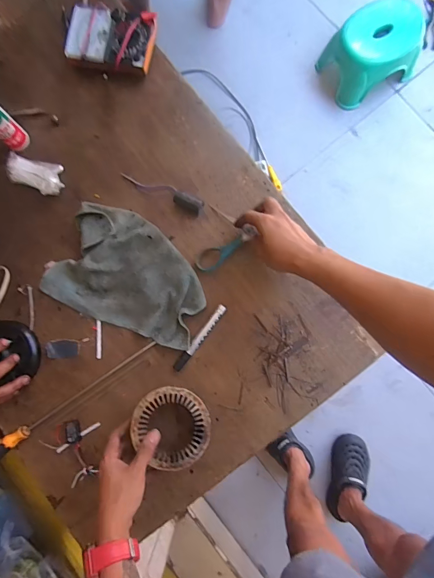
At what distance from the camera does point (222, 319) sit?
59.8 cm

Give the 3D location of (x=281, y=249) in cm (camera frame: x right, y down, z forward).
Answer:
(8.6, -5.2, 47.5)

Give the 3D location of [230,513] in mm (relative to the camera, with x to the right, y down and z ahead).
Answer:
(45, 789, 1181)

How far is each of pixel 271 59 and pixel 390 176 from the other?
0.658 metres

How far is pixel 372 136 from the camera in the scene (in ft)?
4.388

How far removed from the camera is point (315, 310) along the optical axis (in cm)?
59.7

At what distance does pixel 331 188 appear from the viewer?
1330mm

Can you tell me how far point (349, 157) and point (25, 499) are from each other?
1.447 metres

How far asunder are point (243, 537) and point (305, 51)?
1819 millimetres

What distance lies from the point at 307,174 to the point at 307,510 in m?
1.091

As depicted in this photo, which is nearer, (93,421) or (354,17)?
(93,421)

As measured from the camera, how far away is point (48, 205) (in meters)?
0.632

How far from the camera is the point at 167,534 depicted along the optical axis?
0.883m

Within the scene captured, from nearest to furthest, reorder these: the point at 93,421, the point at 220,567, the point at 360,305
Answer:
the point at 360,305 → the point at 93,421 → the point at 220,567

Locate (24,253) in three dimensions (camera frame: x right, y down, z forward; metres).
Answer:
(-0.356, -0.065, 0.627)

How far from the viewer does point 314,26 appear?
1425 millimetres

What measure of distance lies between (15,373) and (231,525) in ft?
3.198

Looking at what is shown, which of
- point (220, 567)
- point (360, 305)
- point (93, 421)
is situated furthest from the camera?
point (220, 567)

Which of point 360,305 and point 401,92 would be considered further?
point 401,92

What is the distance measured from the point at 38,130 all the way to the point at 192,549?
3.860 ft

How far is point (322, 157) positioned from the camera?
1333 mm

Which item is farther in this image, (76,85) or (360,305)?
(76,85)

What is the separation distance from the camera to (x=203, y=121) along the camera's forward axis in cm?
64.0
